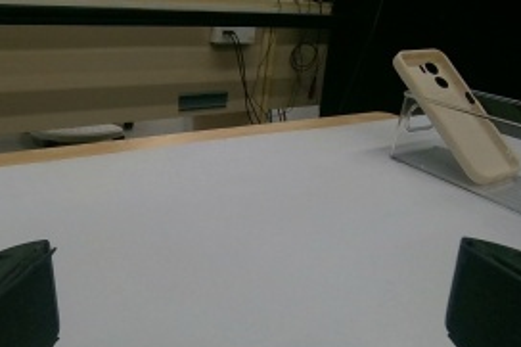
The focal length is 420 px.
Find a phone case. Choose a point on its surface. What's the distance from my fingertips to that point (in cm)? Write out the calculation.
Where the fingertips would meet: at (242, 257), depth ≈ 11.4 cm
Phone case: at (485, 156), depth ≈ 42.9 cm
Ahead = object depth - fingertip depth = 42.9 - 11.4 = 31.5 cm
Right of the fingertips ≈ 27.9 cm
Down from the fingertips ≈ -8.4 cm
Straight-line distance = √(ahead² + right² + down²) = √(31.5² + 27.9² + (-8.4)²) = 42.9 cm
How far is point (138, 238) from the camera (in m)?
0.300
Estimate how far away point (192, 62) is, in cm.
151.9
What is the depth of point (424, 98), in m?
0.435
